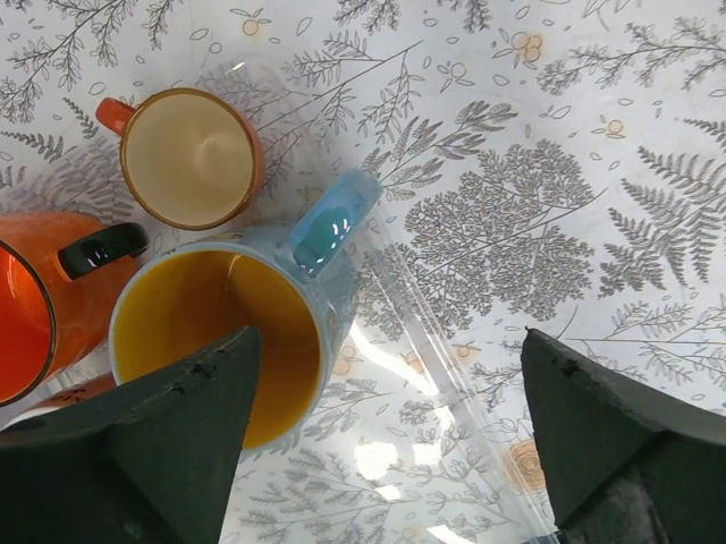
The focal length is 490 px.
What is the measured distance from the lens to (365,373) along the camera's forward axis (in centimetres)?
30.8

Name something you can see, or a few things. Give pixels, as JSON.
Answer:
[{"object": "upright blue mug", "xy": [216, 329]}]

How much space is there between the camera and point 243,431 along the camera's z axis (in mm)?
135

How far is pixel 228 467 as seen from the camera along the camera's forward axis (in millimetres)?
125

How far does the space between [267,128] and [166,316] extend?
0.125 m

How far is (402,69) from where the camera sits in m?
0.270

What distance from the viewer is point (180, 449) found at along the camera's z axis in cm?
9.7

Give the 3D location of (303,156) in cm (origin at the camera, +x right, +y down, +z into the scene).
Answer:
(-3.4, -6.6, 28.4)

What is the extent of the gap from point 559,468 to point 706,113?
251 mm

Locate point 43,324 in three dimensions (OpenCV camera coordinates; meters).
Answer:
(-0.193, 0.032, 0.306)

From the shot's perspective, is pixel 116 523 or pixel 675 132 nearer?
pixel 116 523

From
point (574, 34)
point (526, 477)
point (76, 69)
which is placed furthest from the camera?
point (526, 477)

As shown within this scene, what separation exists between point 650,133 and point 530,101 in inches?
2.81

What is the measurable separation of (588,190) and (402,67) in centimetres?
12.7

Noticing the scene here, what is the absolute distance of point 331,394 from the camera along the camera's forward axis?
313 mm

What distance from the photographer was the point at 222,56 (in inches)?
10.87

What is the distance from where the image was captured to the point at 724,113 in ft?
0.854

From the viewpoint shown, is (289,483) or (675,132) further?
(289,483)
